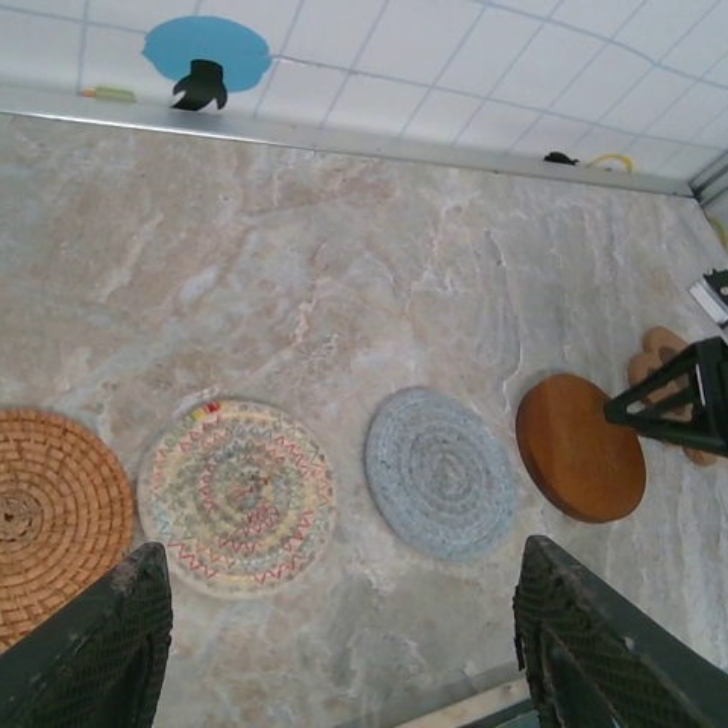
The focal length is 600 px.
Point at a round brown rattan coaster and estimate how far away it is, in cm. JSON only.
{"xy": [2, 511], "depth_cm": 26.6}
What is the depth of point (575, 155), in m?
0.637
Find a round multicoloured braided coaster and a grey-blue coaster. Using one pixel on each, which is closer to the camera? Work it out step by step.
Round multicoloured braided coaster: at (235, 484), depth ≈ 31.4 cm
Grey-blue coaster: at (437, 469), depth ≈ 36.9 cm
Comparison: 31.4 < 36.9
Closer to the camera: round multicoloured braided coaster
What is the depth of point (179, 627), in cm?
27.9
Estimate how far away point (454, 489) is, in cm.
36.7
